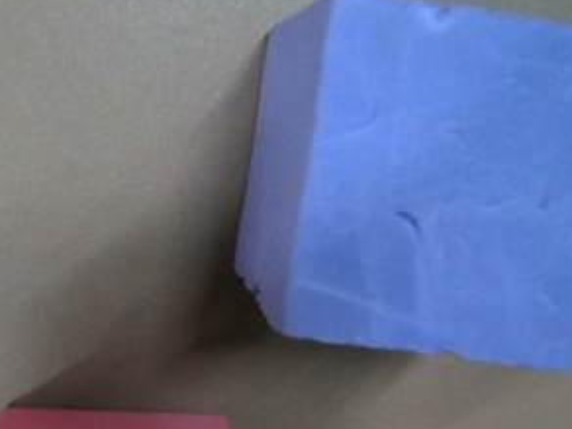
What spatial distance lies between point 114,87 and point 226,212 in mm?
40

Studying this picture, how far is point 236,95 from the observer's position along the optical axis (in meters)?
0.184

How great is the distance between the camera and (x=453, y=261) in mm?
138

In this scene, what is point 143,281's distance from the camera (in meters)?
0.185

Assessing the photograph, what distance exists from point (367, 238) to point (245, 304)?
0.063 m

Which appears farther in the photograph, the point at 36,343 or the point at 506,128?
the point at 36,343

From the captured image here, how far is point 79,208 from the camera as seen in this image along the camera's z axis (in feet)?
0.589

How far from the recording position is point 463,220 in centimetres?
13.7

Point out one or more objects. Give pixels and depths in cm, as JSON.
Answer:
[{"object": "purple cube", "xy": [443, 183], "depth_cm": 13.6}]

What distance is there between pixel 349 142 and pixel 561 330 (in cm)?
5.2

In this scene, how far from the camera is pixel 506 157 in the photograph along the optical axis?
13.7 centimetres

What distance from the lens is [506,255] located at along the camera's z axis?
0.140 m

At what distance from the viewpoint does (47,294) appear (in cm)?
18.0

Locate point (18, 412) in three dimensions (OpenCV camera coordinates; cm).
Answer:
(-6.7, 5.0, 18.0)

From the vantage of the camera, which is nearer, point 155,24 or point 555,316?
point 555,316

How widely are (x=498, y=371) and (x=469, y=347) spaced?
7.1 cm

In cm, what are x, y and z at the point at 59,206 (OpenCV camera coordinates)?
(-5.5, -0.2, 17.9)

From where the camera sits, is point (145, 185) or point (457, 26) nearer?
point (457, 26)
